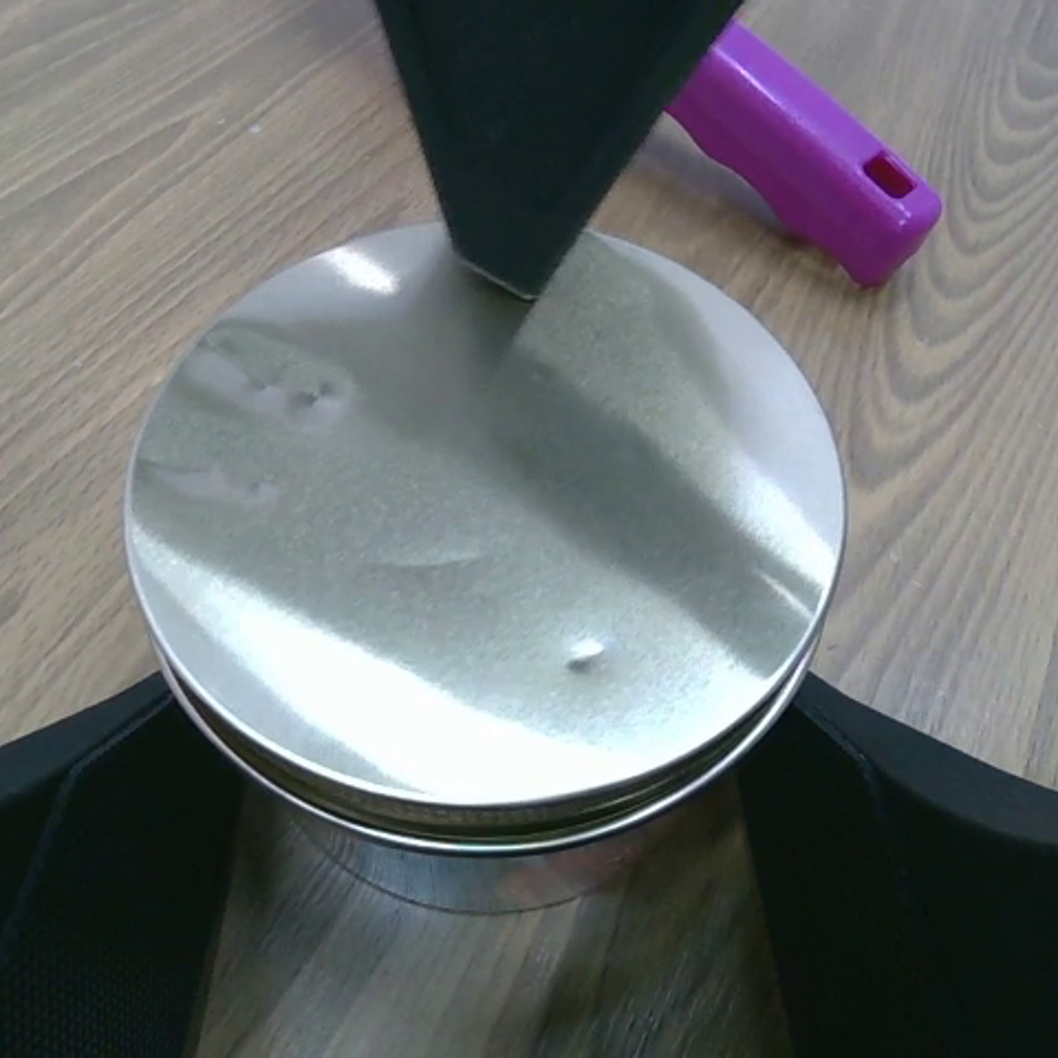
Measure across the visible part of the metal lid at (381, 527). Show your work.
True span ≈ 7.7 cm
Endpoints: (126, 527), (843, 527)
Span in pixels = 843 − 126 = 717 px
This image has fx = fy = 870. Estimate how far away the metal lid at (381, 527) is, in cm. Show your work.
Depth = focal length × true span / span in pixels = 870 × 7.7 / 717 = 9.3 cm
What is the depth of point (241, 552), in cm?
9.1
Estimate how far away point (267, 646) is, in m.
0.085
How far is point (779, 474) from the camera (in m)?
0.097
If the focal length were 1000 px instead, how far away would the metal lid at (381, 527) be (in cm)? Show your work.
Depth = focal length × true span / span in pixels = 1000 × 7.7 / 717 = 10.7 cm
